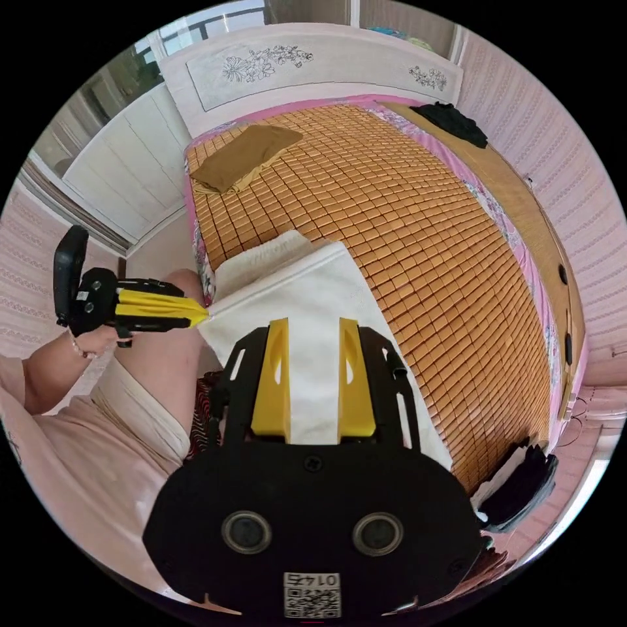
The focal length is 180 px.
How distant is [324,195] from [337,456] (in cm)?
47.1

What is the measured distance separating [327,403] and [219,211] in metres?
0.491

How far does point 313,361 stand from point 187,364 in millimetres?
269

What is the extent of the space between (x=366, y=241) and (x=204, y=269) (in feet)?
1.201

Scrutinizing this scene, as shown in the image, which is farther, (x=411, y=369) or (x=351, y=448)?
(x=411, y=369)

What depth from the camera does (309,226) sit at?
0.356 meters

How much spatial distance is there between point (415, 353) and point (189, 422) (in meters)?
0.512

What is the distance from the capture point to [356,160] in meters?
0.401

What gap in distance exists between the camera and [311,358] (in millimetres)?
299

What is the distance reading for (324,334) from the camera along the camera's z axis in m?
0.302

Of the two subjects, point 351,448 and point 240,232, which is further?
point 240,232

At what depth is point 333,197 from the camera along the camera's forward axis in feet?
1.228

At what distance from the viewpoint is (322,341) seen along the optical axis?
30.1cm

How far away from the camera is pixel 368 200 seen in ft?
1.238

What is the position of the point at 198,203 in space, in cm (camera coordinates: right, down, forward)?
(-31.8, -32.0, 37.5)

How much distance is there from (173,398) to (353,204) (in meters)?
0.588

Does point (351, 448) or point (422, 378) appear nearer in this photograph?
point (351, 448)

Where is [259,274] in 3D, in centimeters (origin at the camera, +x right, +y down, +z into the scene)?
(-10.2, -8.5, 31.7)

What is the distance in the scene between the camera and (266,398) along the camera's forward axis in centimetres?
7.0

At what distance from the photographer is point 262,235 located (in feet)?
1.158

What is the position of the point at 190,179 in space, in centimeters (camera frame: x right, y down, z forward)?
(-40.9, -46.1, 40.2)
